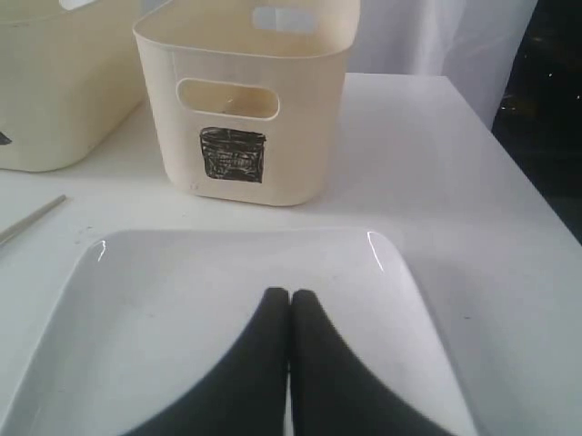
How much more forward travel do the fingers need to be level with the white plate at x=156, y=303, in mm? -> around 182 millimetres
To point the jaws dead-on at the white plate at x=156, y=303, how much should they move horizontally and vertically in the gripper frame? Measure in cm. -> left: 9.4 centimetres, down: 11.4 centimetres
